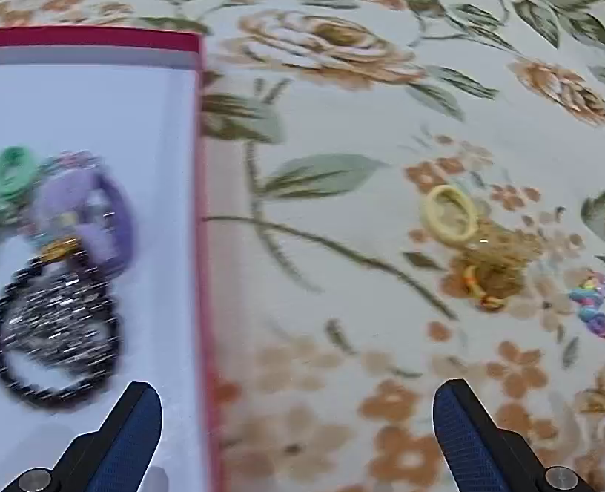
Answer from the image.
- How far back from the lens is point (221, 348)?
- 17.7 centimeters
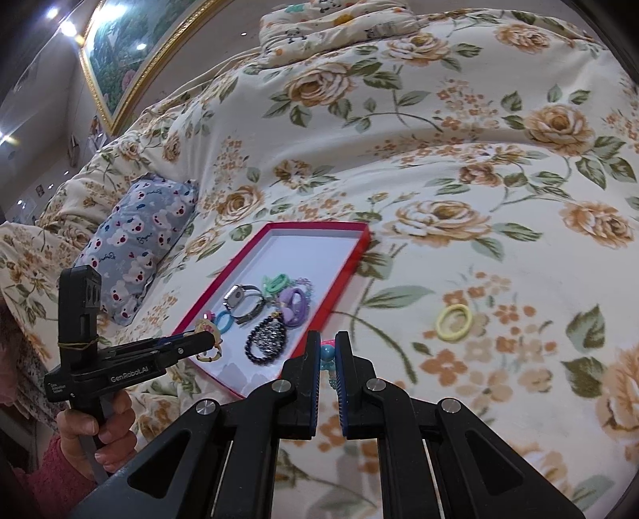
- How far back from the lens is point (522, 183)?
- 30.1 centimeters
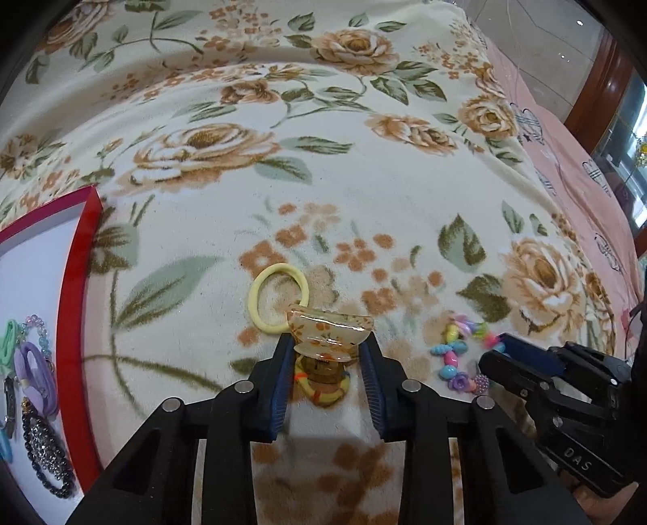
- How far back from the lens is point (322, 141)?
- 22.8 centimeters
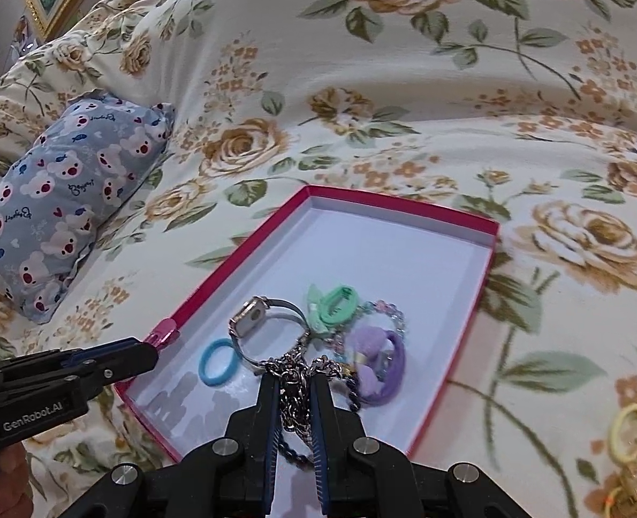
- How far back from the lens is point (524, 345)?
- 19.2 centimeters
